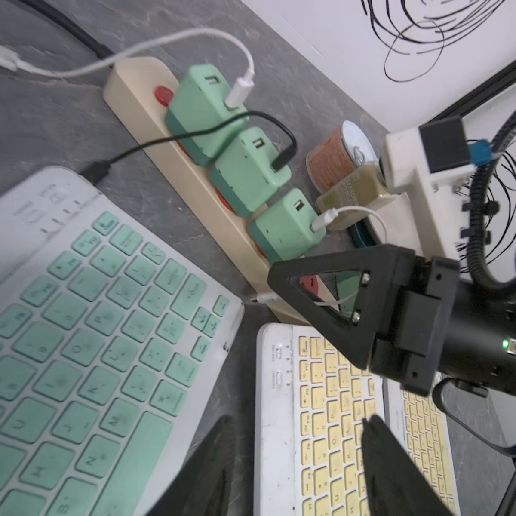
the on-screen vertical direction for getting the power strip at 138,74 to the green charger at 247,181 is down
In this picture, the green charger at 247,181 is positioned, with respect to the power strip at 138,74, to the right.
